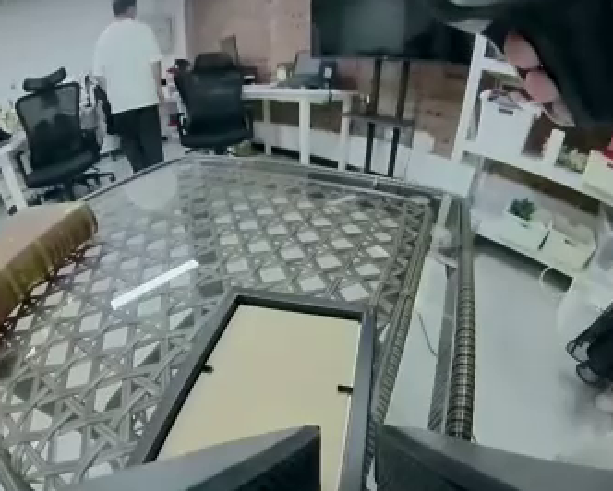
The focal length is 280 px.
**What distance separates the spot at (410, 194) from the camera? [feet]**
1.5

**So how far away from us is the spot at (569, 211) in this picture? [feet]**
4.4

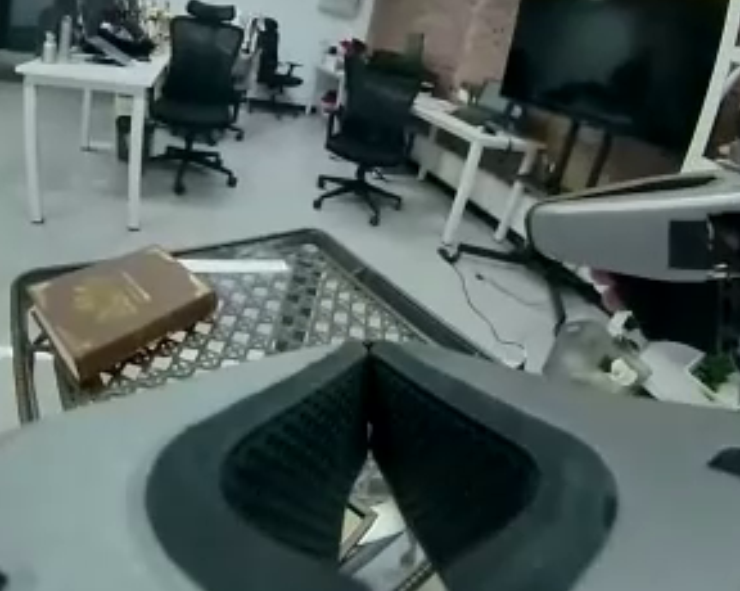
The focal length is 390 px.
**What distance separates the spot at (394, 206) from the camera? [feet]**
9.2

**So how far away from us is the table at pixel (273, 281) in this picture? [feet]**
2.4

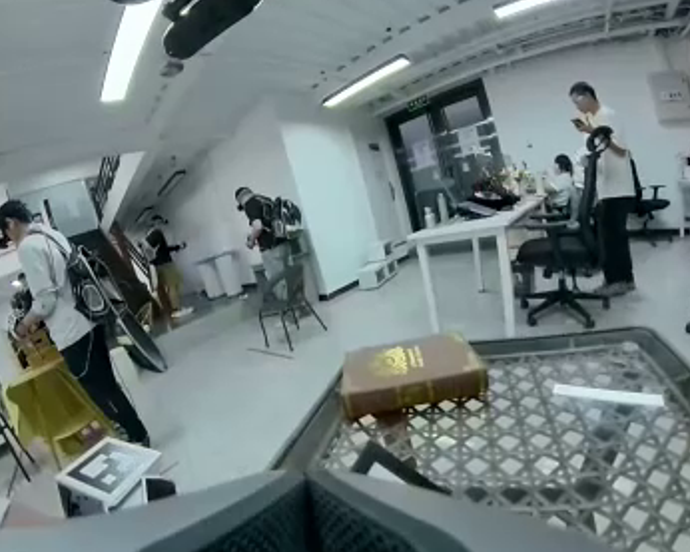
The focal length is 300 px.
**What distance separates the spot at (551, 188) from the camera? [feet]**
9.4

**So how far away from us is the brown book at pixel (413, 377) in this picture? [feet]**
1.4

